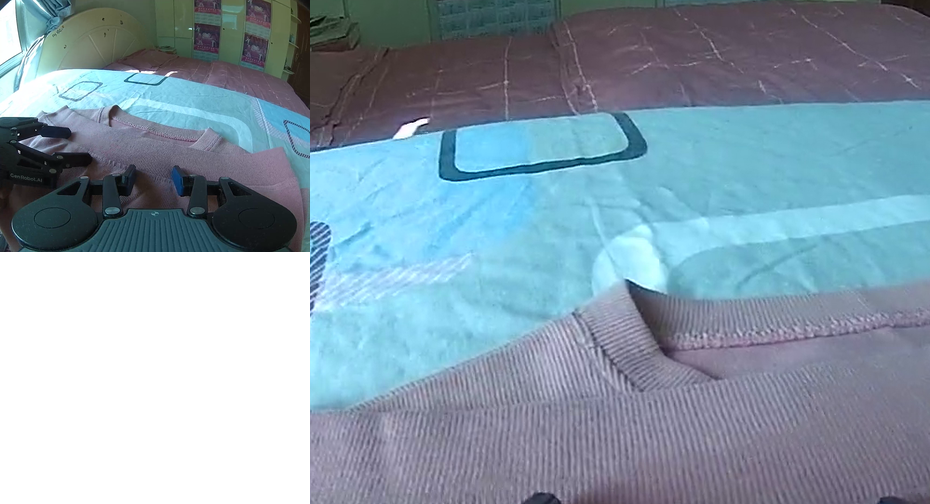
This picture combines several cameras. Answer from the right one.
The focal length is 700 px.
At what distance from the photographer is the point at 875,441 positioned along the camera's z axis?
0.568 feet

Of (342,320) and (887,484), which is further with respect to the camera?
(342,320)

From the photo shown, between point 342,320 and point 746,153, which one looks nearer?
point 342,320

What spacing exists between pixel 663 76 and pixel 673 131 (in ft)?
2.70

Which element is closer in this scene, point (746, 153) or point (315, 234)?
point (315, 234)

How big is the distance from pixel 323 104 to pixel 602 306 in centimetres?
132.8

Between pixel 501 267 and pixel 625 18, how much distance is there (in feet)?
4.71

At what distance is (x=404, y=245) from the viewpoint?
0.28 meters

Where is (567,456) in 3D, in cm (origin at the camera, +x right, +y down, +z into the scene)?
(-1.5, 5.3, 17.7)

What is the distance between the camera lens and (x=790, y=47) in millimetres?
1367

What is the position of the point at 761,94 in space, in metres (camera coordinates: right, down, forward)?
(0.220, -0.258, 1.086)

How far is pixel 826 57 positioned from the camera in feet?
4.28

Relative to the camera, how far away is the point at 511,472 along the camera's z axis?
17.4 cm

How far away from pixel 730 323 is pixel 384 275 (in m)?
0.14

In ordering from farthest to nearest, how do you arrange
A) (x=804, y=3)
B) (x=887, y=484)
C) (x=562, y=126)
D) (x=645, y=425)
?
(x=804, y=3)
(x=562, y=126)
(x=645, y=425)
(x=887, y=484)

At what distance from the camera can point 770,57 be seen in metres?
1.31

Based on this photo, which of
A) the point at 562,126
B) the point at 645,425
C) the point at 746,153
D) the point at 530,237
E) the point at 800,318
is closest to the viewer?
the point at 645,425

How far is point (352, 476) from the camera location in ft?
0.57

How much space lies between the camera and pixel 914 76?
1176mm

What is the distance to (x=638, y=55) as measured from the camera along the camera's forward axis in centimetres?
130.2

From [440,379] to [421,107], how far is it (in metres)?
1.19

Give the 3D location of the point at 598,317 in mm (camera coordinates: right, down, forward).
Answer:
(-7, 21, 220)

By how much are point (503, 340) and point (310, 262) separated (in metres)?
0.11
